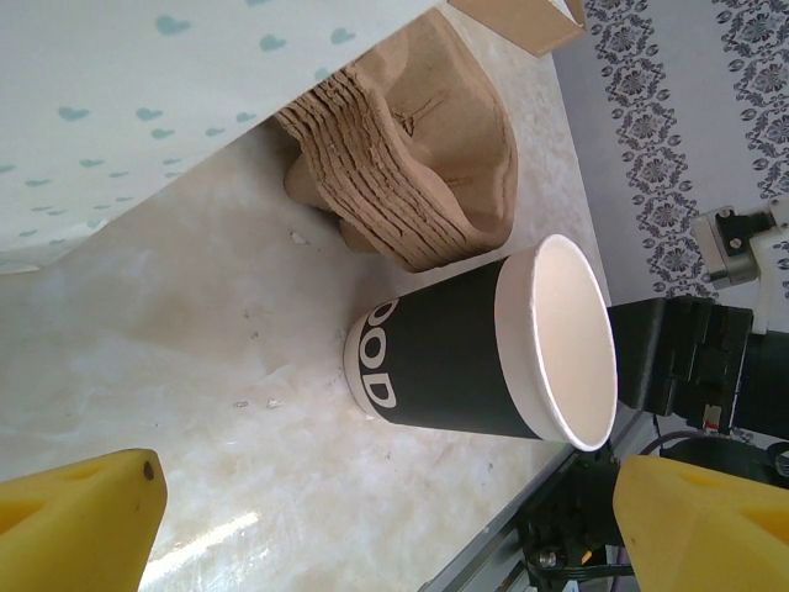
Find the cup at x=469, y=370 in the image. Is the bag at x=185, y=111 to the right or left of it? left
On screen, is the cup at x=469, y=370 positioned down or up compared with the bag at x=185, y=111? down
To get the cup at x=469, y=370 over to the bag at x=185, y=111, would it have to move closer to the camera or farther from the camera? closer
